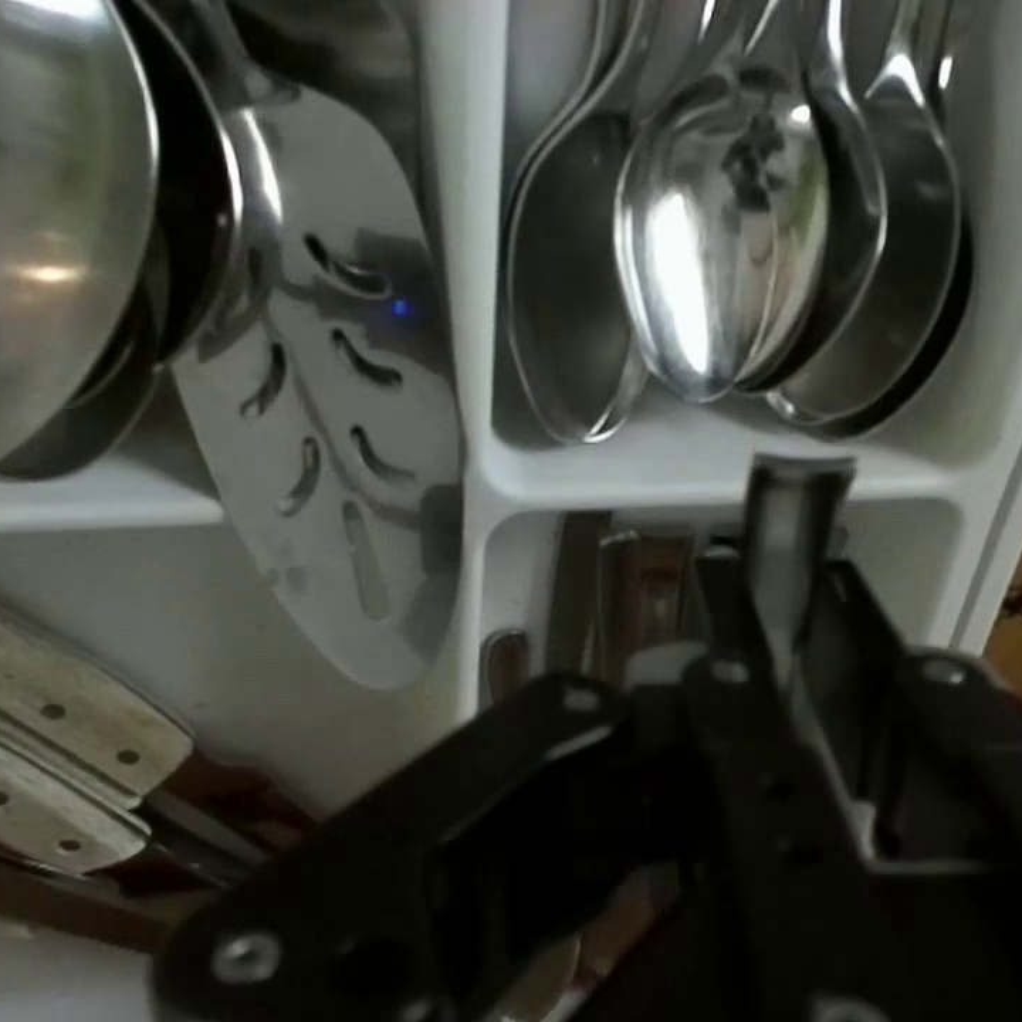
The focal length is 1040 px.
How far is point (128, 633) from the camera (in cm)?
26.6
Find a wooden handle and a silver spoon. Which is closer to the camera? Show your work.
Wooden handle: at (14, 669), depth ≈ 25.1 cm
Silver spoon: at (721, 186), depth ≈ 19.9 cm
Compare the depths: 19.9 < 25.1
Closer to the camera: silver spoon
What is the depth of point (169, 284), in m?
0.178
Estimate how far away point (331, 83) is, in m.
0.180
